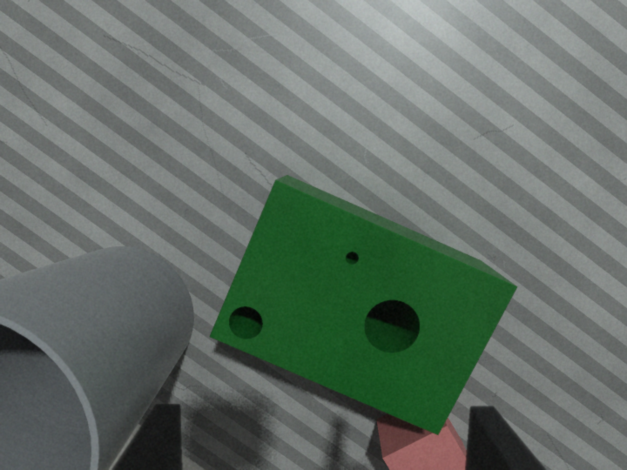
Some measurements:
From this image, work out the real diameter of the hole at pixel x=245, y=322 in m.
0.016 m
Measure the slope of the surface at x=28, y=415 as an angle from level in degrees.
87°
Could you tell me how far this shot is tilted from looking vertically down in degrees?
10°
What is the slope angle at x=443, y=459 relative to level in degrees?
0°
